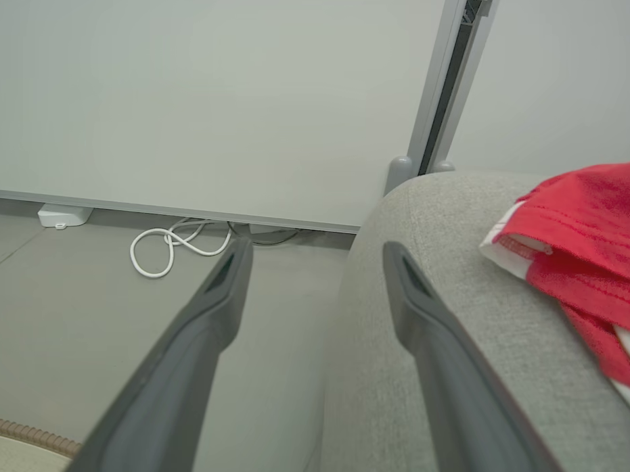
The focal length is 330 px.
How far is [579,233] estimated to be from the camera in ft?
0.472

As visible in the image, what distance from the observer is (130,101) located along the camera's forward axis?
570 mm

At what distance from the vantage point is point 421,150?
1.943 ft

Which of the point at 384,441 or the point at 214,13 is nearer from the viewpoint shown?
the point at 384,441

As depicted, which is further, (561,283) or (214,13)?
(214,13)

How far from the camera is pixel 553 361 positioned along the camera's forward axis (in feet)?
0.444

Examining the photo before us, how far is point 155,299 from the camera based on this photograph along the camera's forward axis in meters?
0.597

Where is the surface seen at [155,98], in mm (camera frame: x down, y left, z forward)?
(-236, 274, 564)

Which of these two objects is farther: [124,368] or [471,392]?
[124,368]

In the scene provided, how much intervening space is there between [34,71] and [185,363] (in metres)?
0.727

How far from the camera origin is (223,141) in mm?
604

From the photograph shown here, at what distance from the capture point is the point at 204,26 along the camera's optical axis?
494mm

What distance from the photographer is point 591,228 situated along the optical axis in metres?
0.144

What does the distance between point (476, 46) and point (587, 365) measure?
50.5 centimetres

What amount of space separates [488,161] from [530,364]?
1.764 ft

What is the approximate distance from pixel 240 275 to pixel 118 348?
0.538 meters

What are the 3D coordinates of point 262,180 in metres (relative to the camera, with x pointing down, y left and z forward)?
(-0.108, 0.102, 0.644)

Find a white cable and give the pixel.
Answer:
(172, 240)
